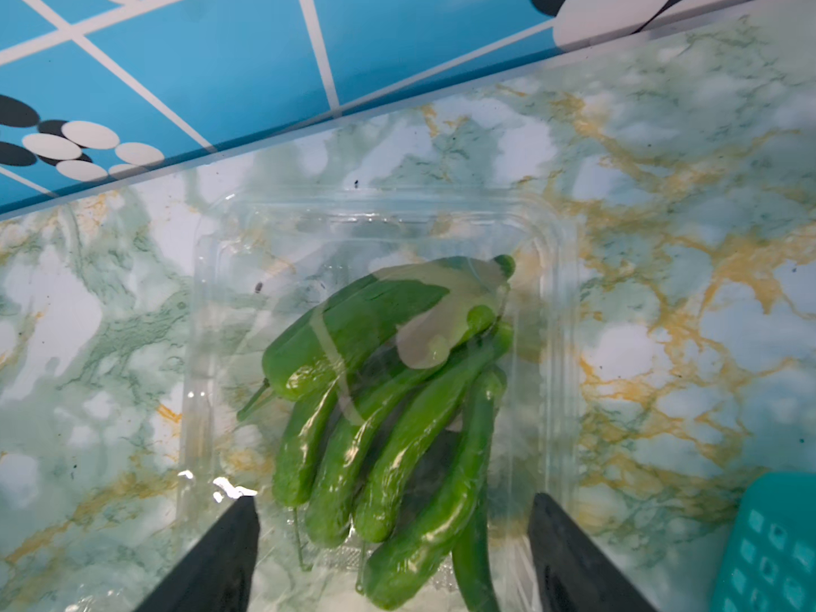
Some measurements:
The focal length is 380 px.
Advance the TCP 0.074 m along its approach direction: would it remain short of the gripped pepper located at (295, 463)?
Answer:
no
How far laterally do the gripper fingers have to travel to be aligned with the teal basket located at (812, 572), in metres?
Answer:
0.119 m right
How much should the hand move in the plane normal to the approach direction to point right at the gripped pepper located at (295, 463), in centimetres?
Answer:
3.4 cm left, 3.3 cm down
